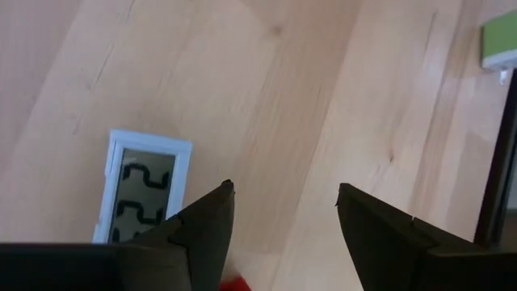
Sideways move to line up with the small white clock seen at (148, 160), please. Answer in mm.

With respect to the gripper tips, the lateral displacement of the small white clock is 61 mm left.

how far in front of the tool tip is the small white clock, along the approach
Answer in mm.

Ignoring sideways offset, the small white clock is ahead of the fingertips along the approach axis by 11 mm.

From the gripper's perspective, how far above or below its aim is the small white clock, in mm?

In the gripper frame, the vertical correction needed to align with the small white clock is 10 mm up.

